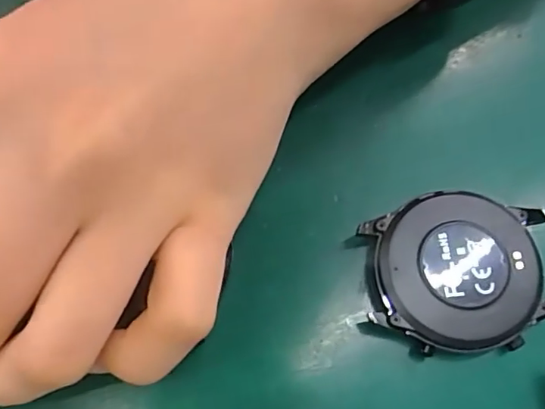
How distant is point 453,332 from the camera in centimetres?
13.9

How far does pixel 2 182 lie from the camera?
10.7cm

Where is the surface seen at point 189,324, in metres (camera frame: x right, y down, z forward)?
(-0.018, 0.025, 0.111)

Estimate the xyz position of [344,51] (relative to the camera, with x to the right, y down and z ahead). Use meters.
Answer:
(0.020, -0.043, 0.156)

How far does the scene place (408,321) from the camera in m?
0.141

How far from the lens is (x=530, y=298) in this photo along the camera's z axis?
0.471 feet

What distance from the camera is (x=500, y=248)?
0.149 m

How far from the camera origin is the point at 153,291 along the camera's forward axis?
0.118 metres

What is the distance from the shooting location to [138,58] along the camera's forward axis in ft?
0.381

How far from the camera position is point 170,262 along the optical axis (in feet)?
0.389

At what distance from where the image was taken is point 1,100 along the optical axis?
0.105m

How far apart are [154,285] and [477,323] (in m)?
0.084

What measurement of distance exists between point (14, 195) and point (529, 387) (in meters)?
0.145

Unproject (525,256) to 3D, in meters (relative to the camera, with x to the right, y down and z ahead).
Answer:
(0.069, 0.015, 0.147)
